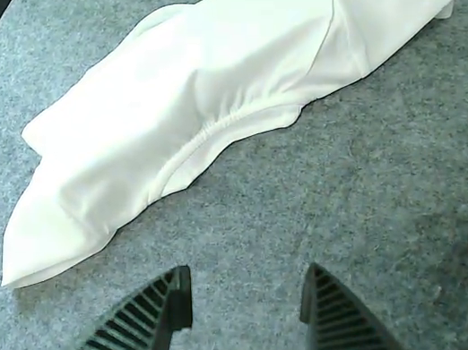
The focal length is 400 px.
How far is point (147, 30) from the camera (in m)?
0.305
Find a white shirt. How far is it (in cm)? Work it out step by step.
Location: (198, 92)
Edge pixels: (146, 16), (230, 144)
Size in pixels = sqrt((230 - 146)^2 + (144 - 16)^2) = 153 px
Actual size: about 11.8 cm
Depth = focal length * actual size / size in pixels = 400 * 11.8 / 153 = 30.8 cm
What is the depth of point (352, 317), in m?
0.102
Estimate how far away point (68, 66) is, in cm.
38.7
